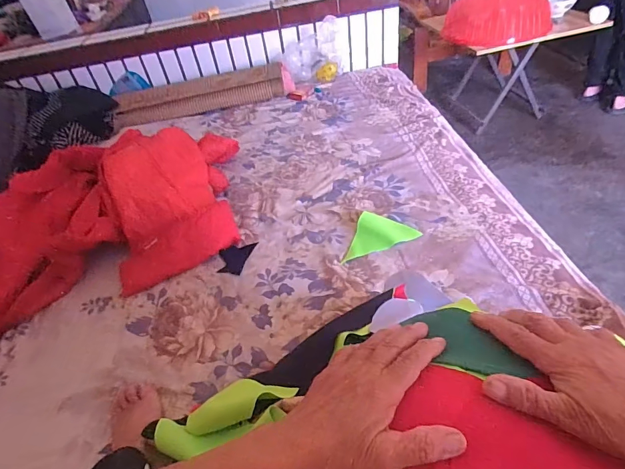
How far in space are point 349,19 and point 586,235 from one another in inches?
49.58

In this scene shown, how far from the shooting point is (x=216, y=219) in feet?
2.874

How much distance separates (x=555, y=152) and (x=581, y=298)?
1.635 m

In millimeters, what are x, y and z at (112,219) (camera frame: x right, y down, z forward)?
(-433, -33, 861)

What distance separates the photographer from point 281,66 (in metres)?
1.450

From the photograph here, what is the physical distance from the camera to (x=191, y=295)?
0.803 metres

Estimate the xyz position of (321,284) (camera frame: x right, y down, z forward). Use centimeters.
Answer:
(1.8, 10.1, 81.0)

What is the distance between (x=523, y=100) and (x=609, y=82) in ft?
1.916

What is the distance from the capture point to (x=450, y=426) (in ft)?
0.889

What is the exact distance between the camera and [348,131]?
1243 mm

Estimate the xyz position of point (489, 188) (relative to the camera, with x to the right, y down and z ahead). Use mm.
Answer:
(442, -114, 991)

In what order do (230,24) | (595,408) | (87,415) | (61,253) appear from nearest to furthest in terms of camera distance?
(595,408), (87,415), (61,253), (230,24)

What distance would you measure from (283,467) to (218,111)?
4.375 ft

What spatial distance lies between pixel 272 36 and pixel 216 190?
2.431 feet

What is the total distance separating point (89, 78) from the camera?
1.341 metres

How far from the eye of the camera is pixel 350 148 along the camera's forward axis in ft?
3.846

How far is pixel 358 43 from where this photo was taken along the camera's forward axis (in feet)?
4.980

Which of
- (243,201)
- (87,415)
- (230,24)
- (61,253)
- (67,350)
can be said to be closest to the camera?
(87,415)

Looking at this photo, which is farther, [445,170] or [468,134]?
[468,134]

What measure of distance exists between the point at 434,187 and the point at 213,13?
1.003 m

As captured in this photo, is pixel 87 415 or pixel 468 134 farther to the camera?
pixel 468 134

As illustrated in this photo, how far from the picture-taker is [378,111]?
131.8 centimetres

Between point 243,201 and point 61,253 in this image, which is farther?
point 243,201
